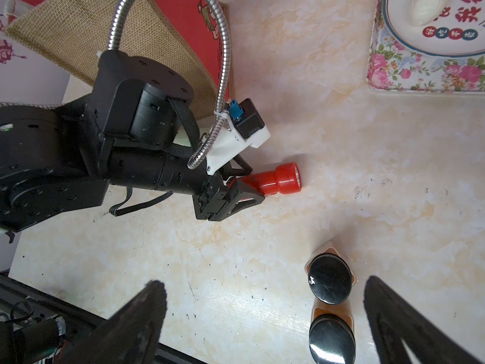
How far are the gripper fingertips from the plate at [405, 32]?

Approx. 413 millimeters.

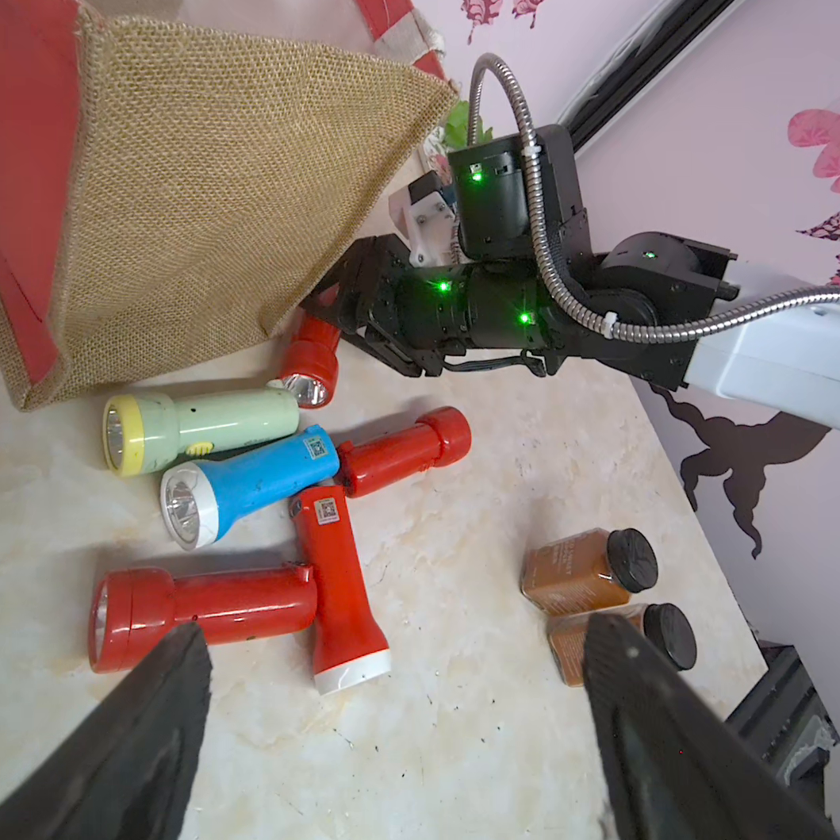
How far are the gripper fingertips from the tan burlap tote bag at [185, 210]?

Approx. 212 millimeters.

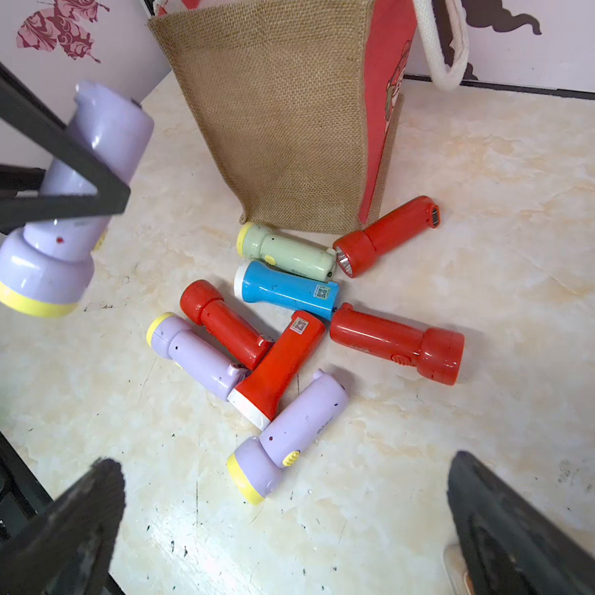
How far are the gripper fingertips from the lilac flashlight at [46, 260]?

Approx. 169 millimeters.

